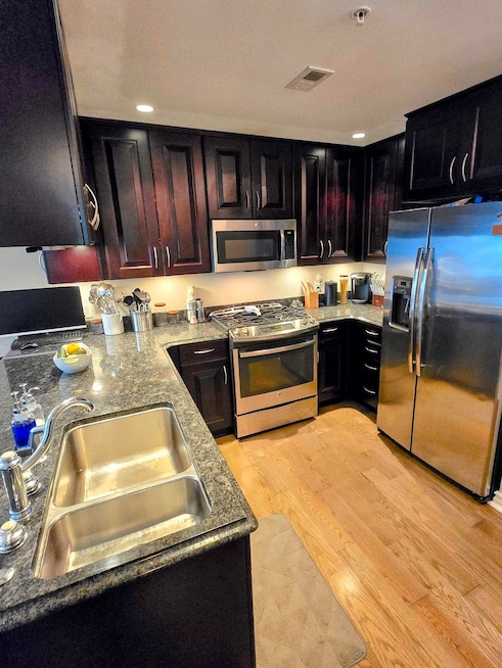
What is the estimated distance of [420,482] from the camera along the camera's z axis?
225 cm

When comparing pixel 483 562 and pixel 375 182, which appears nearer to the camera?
pixel 483 562

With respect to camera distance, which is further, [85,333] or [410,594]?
[85,333]

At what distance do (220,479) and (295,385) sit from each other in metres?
1.93

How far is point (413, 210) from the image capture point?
2.11 m

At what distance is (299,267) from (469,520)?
235 centimetres

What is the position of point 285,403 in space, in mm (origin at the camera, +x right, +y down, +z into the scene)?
(310, 599, 2915)

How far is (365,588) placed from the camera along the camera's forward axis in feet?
5.28

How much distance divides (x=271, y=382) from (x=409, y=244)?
1.48 meters

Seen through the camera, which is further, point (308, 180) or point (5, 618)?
point (308, 180)

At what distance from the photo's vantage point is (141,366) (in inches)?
79.0

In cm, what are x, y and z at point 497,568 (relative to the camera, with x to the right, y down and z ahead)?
(124, 117, 165)

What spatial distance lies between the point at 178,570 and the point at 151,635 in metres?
0.18

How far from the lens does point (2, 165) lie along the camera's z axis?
105 centimetres

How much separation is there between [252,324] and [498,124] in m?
2.04

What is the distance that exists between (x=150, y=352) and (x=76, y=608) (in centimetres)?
158

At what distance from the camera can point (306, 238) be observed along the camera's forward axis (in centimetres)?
312

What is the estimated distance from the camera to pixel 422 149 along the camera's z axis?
7.15ft

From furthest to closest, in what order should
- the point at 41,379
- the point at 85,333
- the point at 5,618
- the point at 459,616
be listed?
the point at 85,333, the point at 41,379, the point at 459,616, the point at 5,618

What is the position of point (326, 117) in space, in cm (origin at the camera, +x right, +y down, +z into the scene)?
(56, -159, 240)

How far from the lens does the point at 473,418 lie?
1964 millimetres

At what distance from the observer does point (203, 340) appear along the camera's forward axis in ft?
8.49

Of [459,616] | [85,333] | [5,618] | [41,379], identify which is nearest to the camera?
[5,618]
